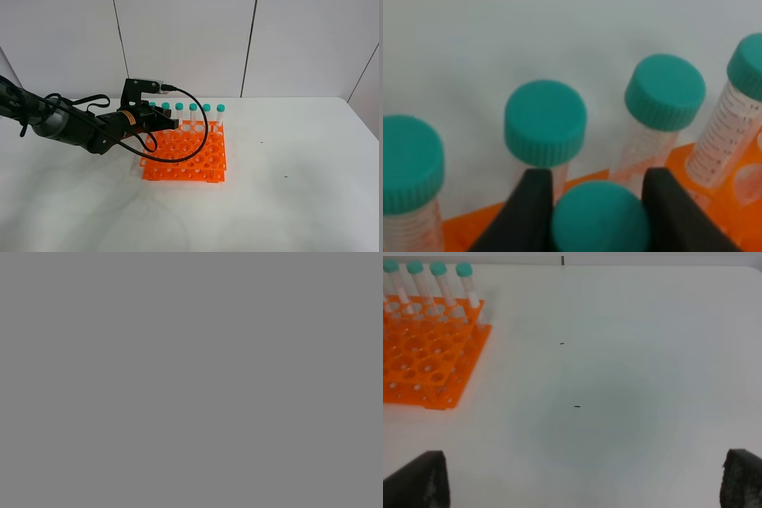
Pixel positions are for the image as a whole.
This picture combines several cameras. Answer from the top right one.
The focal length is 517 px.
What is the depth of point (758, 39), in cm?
15.7
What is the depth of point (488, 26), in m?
0.334
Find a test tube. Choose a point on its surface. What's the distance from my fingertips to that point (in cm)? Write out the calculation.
Where the fingertips would meet: at (598, 206), depth ≈ 12.4 cm
Test tube: at (600, 229), depth ≈ 10.3 cm
Ahead = object depth - fingertip depth = 10.3 - 12.4 = -2.1 cm
Right of the fingertips ≈ 0.0 cm
Down from the fingertips ≈ -0.1 cm
Total distance = √(ahead² + right² + down²) = √((-2.1)² + 0.0² + (-0.1)²) = 2.1 cm
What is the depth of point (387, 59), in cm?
30.1
